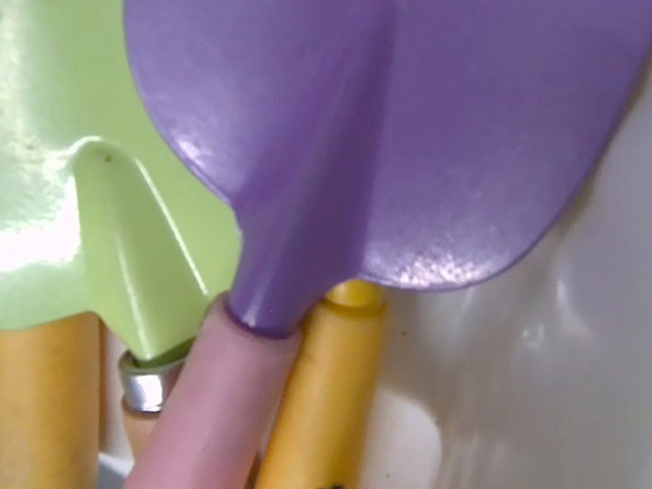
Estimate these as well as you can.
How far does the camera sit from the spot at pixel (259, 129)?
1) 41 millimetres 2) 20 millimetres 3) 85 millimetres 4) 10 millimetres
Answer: 3)
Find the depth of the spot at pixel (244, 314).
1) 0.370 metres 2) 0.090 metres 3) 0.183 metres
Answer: 2)
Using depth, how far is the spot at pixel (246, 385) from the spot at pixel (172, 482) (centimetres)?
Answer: 2.1 centimetres
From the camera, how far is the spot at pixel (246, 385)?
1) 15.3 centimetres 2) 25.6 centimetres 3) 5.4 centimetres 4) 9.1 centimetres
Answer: 4)
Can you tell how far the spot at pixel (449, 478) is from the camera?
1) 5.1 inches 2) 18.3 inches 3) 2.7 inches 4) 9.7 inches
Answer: 1)
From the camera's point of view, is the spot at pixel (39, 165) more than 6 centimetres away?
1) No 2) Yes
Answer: 2)
